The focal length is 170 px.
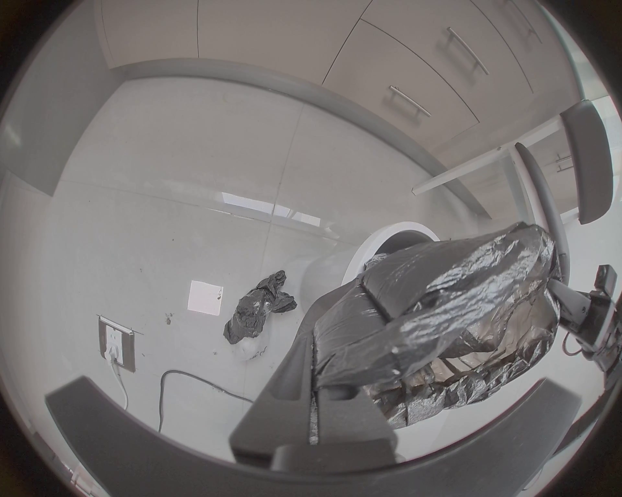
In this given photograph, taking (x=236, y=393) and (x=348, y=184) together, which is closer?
(x=236, y=393)

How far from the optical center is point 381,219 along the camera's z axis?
50.9cm

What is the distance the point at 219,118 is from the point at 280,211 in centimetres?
33.4

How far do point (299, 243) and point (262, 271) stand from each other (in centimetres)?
11.0

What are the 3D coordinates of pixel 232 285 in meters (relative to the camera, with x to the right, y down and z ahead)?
(-0.170, 0.078, 0.342)

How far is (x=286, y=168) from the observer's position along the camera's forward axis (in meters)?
0.416

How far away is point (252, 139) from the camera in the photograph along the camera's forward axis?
0.392m

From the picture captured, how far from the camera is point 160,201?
0.300 metres

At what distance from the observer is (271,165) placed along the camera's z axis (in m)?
0.403

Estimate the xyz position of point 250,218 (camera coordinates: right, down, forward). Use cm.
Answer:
(-14.0, -7.1, 37.2)

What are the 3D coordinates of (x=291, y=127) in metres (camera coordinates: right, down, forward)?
(-0.059, -0.366, 0.434)

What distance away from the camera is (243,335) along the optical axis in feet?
0.877

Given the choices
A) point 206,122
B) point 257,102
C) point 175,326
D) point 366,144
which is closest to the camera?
point 175,326

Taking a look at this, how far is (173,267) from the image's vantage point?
301 mm

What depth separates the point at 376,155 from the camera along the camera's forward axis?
542mm

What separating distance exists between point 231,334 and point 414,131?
764 millimetres

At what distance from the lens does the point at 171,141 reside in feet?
1.028

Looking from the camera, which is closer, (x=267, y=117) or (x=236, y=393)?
(x=236, y=393)

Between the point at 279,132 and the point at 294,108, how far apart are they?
13.1cm

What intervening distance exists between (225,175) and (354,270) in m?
0.375

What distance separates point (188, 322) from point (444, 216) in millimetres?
1018

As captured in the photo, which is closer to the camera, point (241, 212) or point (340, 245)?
point (241, 212)

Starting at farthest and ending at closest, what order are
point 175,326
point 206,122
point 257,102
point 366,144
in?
1. point 366,144
2. point 257,102
3. point 206,122
4. point 175,326
